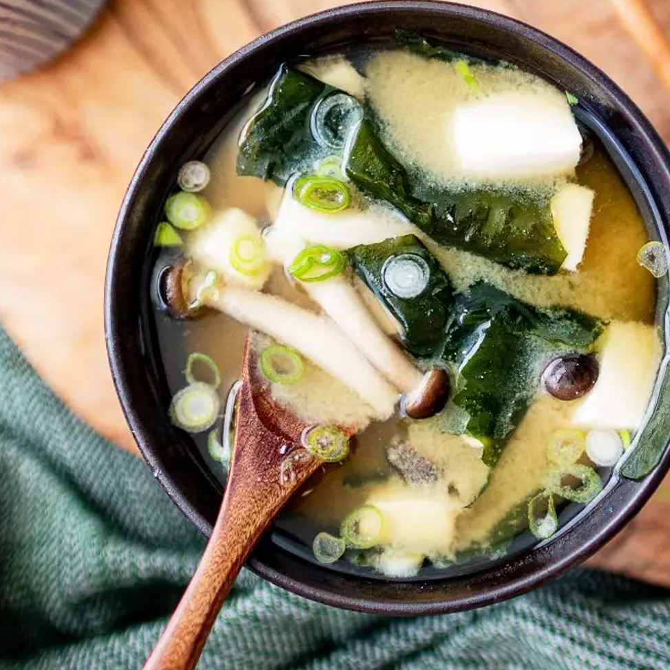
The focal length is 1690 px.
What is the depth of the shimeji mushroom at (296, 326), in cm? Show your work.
Edges: (190, 241), (446, 398)
True size: about 6.6 cm
Size in pixels = sqrt((446 - 190)^2 + (398 - 241)^2) = 300 px
Distance = focal length * true size / size in pixels = 1690 * 6.6 / 300 = 37.2 cm
